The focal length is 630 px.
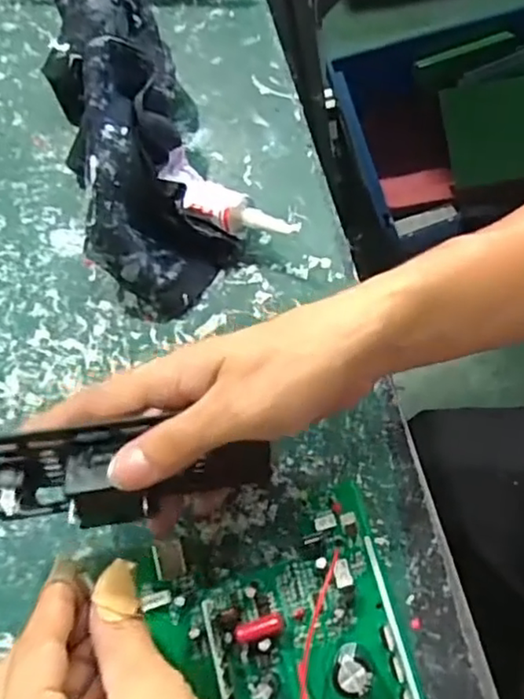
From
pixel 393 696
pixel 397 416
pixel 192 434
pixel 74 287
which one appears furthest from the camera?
pixel 74 287

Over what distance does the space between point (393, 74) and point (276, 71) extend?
60.7cm

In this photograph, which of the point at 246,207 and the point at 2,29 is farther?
the point at 2,29

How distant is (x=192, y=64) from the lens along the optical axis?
0.424 metres

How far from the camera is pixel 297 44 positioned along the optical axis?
53.7cm

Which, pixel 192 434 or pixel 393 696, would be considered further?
pixel 393 696

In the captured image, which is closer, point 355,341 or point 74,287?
point 355,341

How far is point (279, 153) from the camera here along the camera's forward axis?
1.314ft

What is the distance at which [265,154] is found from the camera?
15.87 inches

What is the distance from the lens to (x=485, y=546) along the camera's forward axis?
0.475m

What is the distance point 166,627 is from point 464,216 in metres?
0.821

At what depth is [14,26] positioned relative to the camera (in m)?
0.456

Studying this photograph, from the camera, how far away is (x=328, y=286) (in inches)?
14.70

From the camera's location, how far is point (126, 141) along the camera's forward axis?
350 mm

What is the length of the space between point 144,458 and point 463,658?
18.9cm

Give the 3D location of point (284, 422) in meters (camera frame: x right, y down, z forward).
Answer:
(0.012, 0.029, 0.264)

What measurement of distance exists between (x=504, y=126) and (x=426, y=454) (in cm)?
67.3

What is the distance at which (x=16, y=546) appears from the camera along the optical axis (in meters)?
0.363

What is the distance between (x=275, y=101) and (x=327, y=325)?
207mm

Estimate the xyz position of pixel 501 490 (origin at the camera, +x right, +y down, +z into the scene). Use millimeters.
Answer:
(195, 112, 484)

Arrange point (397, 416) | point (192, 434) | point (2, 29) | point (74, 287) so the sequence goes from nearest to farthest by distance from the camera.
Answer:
point (192, 434), point (397, 416), point (74, 287), point (2, 29)

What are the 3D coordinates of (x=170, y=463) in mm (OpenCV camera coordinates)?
(-33, 45, 269)

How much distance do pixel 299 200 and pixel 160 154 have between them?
0.282 feet
